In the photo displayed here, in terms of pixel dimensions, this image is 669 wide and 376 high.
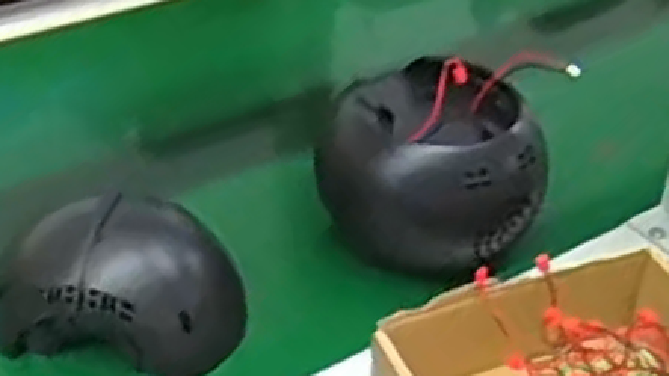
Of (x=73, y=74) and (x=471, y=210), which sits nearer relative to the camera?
(x=471, y=210)

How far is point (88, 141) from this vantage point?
1.031 m

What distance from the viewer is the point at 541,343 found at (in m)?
0.540

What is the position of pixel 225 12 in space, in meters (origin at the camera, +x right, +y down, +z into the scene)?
(-0.094, -0.152, 0.964)

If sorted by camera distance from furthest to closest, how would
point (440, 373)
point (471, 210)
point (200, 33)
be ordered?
1. point (200, 33)
2. point (471, 210)
3. point (440, 373)

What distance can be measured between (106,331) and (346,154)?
0.186 meters

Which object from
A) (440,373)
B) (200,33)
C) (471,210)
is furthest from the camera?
(200,33)

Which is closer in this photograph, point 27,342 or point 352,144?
point 27,342

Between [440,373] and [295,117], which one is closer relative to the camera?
[440,373]

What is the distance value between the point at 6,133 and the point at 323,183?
0.456 metres

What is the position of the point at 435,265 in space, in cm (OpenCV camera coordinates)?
(5.9, 4.5, 63.9)

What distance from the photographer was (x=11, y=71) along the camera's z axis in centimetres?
99.1

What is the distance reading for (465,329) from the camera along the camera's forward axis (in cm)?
53.2

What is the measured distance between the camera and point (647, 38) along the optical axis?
3.727 ft

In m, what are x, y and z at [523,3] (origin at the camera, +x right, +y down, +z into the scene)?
(0.241, -0.235, 1.397)

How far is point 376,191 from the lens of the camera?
630 millimetres

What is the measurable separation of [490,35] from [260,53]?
327 millimetres

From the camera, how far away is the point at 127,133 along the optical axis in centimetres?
102.8

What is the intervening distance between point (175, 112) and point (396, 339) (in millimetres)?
546

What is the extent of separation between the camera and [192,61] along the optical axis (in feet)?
3.259

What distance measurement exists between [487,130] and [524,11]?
81.8cm

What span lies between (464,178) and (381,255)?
98 mm

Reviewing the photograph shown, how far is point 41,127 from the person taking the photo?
101.8 centimetres
